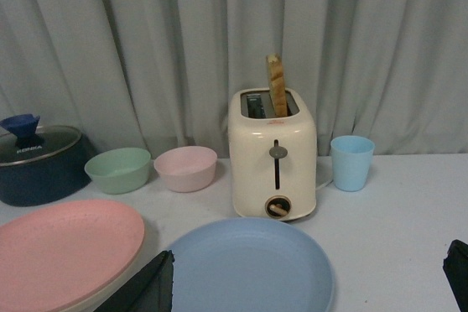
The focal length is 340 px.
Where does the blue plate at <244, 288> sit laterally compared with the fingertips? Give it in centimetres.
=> Looks like 3.9 centimeters left.
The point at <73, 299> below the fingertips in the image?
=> Yes.
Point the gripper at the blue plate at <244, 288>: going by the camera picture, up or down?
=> Down, as the camera sees it.
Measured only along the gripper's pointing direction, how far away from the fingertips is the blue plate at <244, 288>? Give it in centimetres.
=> 21.4 centimeters in the pointing direction.
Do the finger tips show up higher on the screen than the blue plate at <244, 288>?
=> Yes.
